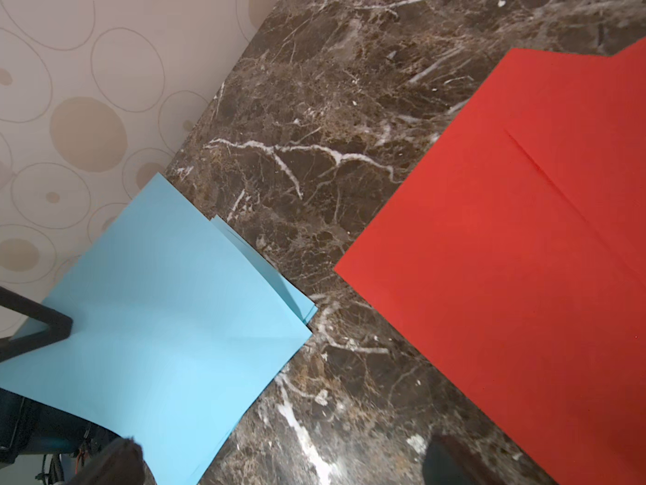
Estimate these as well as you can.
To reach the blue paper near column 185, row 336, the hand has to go left.
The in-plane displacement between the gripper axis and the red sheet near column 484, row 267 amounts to 115 millimetres right and 12 millimetres up.
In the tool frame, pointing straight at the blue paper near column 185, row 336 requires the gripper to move down.
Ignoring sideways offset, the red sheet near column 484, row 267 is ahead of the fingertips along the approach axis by 102 millimetres.
